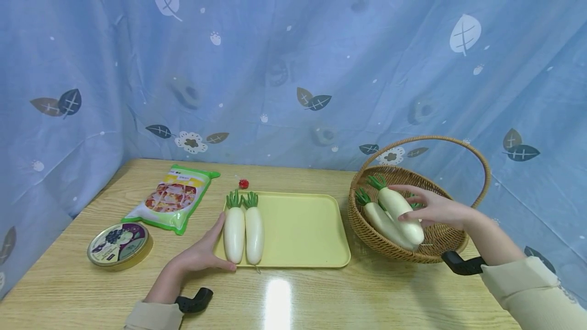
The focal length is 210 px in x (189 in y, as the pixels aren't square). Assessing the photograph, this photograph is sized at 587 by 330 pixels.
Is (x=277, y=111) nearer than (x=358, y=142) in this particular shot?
Yes

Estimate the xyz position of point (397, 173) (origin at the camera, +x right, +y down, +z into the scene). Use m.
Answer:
(0.298, 0.026, 0.609)

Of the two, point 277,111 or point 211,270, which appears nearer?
point 211,270

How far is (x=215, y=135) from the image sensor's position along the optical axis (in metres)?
0.613

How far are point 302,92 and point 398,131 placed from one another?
317 millimetres

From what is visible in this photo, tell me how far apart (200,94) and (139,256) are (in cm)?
41.7

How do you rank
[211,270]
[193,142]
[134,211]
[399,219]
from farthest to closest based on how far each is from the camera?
1. [193,142]
2. [134,211]
3. [211,270]
4. [399,219]

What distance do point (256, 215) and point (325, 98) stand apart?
1.166 ft

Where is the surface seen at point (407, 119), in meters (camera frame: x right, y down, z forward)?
(0.320, -0.144, 0.599)

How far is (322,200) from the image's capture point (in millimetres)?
603

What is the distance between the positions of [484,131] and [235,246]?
70.6cm

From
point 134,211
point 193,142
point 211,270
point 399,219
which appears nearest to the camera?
point 399,219

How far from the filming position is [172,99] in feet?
1.745

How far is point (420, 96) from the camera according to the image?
0.555 m

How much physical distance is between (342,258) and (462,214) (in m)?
0.259

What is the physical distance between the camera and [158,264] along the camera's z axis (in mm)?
436

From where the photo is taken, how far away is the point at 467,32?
44.7 centimetres

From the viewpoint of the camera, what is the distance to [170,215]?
1.614 feet

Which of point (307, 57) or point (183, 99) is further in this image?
point (183, 99)

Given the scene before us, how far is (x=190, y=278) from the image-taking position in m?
0.422

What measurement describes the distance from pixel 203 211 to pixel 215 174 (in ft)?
0.421

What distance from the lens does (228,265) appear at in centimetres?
42.5

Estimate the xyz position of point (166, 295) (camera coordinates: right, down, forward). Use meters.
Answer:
(-0.198, 0.228, 0.336)
